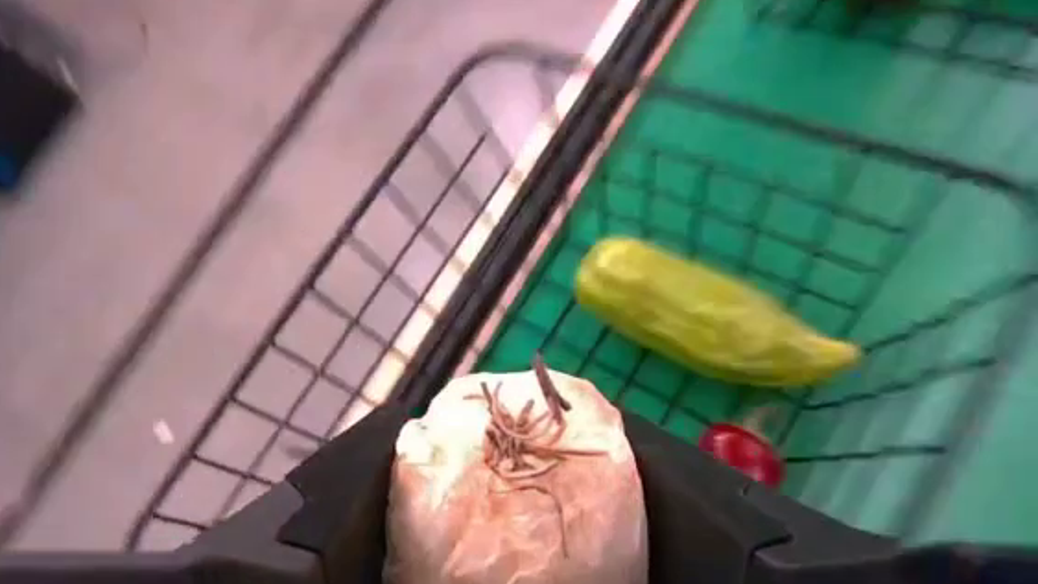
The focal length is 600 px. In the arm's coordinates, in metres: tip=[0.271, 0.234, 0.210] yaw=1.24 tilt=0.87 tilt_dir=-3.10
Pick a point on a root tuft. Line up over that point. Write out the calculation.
Root tuft: pixel (517, 433)
Where the gripper would land: (506, 436)
Gap right in the image ≈ 0.010 m
Gap up in the image ≈ -0.007 m
Image right, in the arm's axes = (cos(yaw), sin(yaw)) = (cos(1.24), sin(1.24)) = (0.325, 0.946)
Image up, in the arm's axes = (-sin(yaw), cos(yaw)) = (-0.946, 0.325)
Move = gap right × image right + gap up × image up = 0.010 × (0.325, 0.946) + (-0.007) × (-0.946, 0.325) = (0.010, 0.007) m
Target = tip + move = (0.271, 0.234) + (0.010, 0.007) = (0.281, 0.241) m
Distance to move = √(0.010² + 0.007²) = 0.012 m
Lined up before moving (within 0.02 m)? 0.012 < 0.02, so yes
